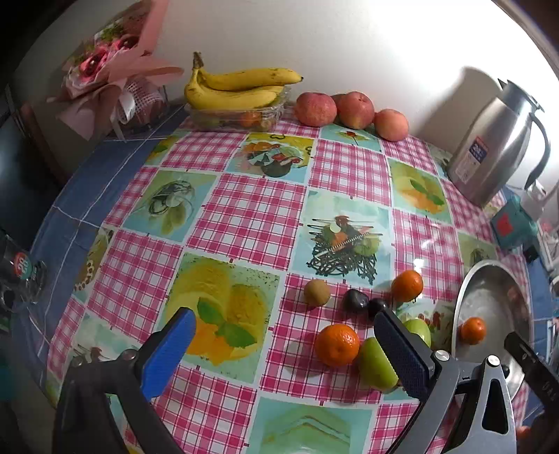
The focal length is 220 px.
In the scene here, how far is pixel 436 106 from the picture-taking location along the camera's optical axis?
30.2 cm

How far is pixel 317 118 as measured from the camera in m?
0.339

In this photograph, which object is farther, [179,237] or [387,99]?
[387,99]

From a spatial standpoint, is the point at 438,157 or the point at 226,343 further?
the point at 438,157

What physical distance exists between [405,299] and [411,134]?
0.406 meters

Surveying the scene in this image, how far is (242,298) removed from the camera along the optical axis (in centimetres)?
21.2

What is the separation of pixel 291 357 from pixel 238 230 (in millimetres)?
153

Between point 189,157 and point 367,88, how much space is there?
374 millimetres

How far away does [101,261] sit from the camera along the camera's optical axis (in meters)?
0.220

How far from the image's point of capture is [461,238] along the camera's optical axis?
25.5 centimetres

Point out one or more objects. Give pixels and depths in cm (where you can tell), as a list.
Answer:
- checked tablecloth [244,216]: 25.9 cm
- clear tray [237,117]
- orange [407,286]: 18.9 cm

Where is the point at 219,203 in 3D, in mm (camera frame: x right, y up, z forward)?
(-84, 56, 268)

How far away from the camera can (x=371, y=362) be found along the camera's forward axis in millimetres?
157

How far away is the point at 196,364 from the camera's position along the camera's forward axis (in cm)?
17.6

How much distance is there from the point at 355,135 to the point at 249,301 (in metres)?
0.353

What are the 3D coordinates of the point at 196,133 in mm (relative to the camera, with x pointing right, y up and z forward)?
(-167, 216, 348)

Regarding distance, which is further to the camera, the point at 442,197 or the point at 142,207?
the point at 442,197

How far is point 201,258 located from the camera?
0.230 meters
